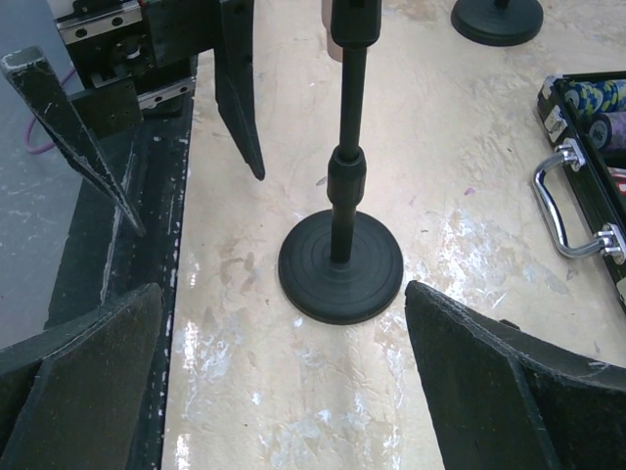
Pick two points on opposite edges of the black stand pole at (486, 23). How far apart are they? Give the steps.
Real span ≈ 10.4 cm
Edges: (452, 23), (541, 23)
Span in the image = 541 - 452 = 89 px
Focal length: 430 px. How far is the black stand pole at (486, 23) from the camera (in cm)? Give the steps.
Distance = focal length · real span / span in the image = 430 · 10.4 / 89 = 50.2 cm
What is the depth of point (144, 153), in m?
0.465
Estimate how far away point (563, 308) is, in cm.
34.8
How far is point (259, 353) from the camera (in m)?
0.348
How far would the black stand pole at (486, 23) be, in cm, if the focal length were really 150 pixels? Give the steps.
Distance = focal length · real span / span in the image = 150 · 10.4 / 89 = 17.5 cm
